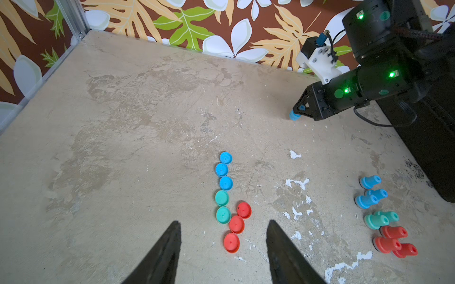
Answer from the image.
Along the gripper's pointing direction, the teal caps near [222, 210] lies ahead of the fingertips by 136 millimetres.
The lateral shift required before the jaws line up with the teal caps near [222, 210] is 5 millimetres left.
